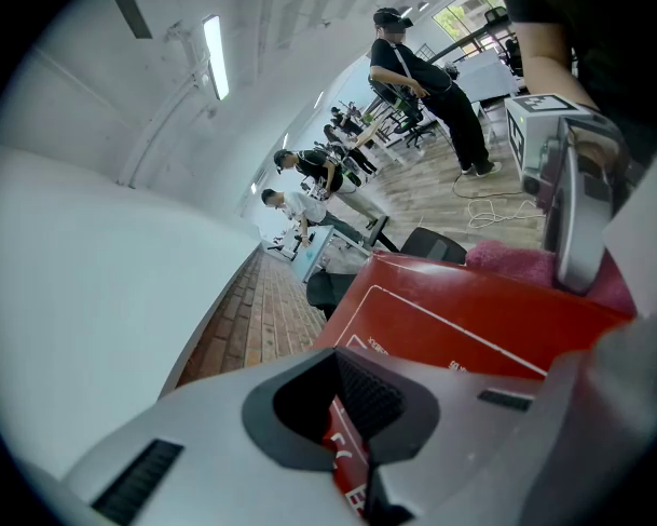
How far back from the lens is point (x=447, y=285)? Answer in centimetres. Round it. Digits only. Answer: 8
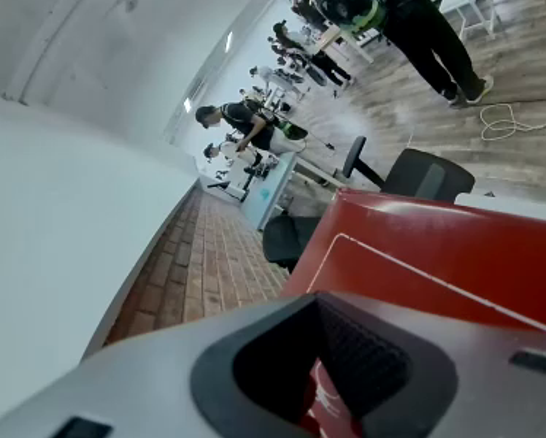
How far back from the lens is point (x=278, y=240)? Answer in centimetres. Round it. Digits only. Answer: 100
